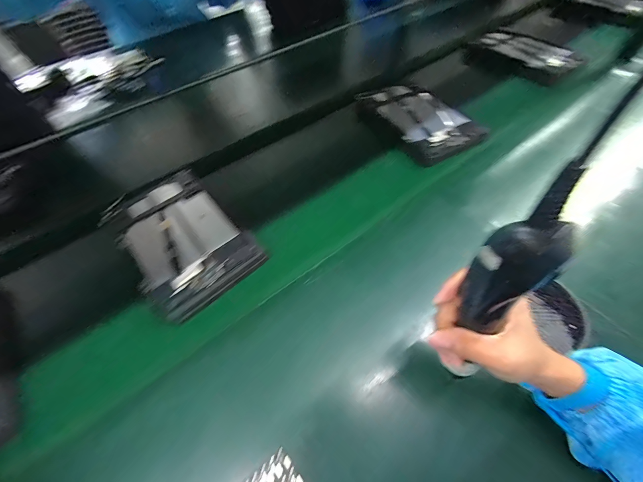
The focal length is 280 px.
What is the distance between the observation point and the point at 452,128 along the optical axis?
53.9 cm

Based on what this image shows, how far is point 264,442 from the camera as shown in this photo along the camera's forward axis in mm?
414

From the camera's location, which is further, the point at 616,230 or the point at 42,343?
the point at 616,230

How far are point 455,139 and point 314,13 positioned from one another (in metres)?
0.757

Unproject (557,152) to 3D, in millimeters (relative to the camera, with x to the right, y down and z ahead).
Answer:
(412, -154, 496)

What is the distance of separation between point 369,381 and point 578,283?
332mm

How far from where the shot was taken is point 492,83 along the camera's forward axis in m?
0.734

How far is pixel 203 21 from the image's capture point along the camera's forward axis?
1.020m

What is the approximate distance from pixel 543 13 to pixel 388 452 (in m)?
1.211

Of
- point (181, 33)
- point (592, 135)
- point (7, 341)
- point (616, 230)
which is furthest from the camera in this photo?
point (181, 33)

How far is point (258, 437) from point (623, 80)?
1.032 meters

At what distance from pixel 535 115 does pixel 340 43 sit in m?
0.626

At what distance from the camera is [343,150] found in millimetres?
784

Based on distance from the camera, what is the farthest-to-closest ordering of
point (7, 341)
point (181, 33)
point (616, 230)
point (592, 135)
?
1. point (181, 33)
2. point (592, 135)
3. point (616, 230)
4. point (7, 341)

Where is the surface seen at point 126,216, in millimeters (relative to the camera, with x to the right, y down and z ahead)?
(-318, -39, 465)

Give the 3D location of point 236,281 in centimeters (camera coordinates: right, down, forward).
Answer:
(-11.7, 5.6, 39.2)

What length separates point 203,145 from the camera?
1261mm

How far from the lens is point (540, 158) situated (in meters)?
0.487

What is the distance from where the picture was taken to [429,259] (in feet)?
1.534

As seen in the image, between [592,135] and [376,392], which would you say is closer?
[376,392]

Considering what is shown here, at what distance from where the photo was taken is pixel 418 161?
0.515 metres

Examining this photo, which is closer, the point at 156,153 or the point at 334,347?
the point at 334,347

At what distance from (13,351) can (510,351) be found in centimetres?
55.9
